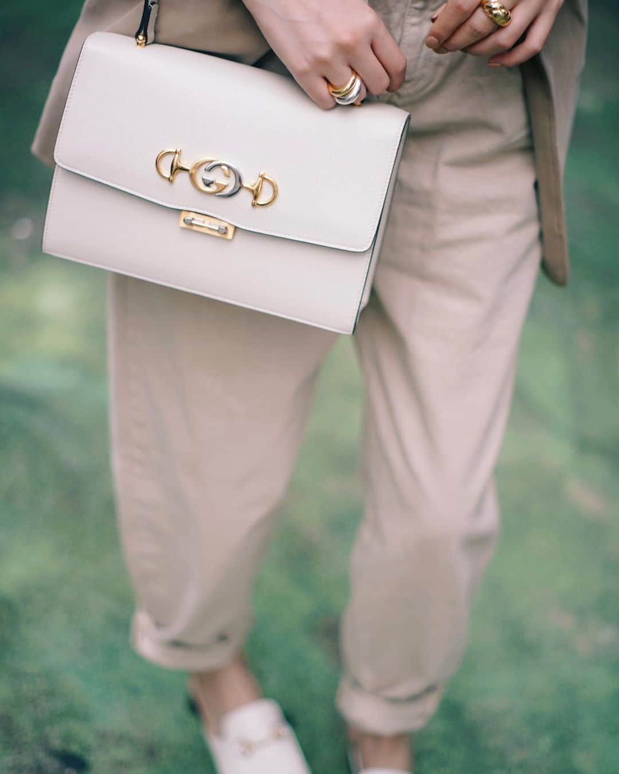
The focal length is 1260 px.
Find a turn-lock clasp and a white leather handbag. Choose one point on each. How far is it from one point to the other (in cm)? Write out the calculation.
Turn-lock clasp: at (207, 225), depth: about 111.2 cm
White leather handbag: at (223, 180), depth: about 109.8 cm
Gap across the image: about 4.0 cm
Depth gap = 111.2 - 109.8 = 1.4 cm
Distance = sqrt(gap across the image^2 + depth gap^2) = sqrt(4.0^2 + 1.4^2) = 4.2 cm
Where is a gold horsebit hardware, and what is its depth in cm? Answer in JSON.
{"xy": [214, 183], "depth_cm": 109.8}
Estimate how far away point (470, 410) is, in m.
1.21
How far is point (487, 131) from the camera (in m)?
1.16
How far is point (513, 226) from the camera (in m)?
1.21
